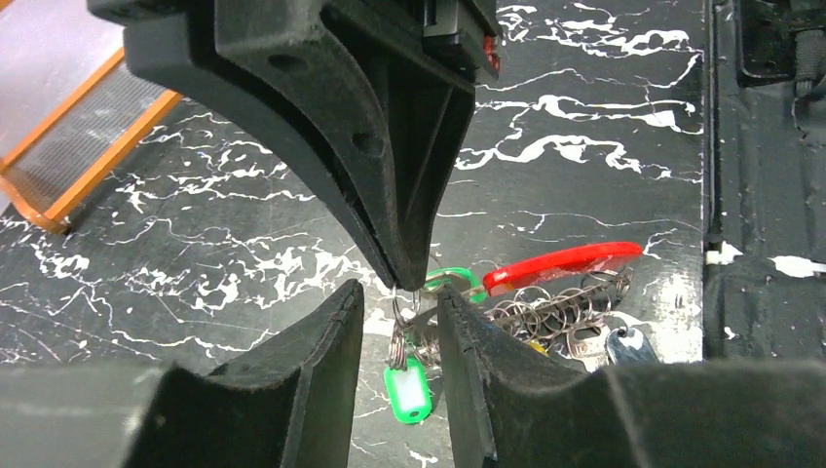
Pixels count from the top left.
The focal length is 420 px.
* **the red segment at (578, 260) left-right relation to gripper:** right
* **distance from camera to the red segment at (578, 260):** 0.160 metres
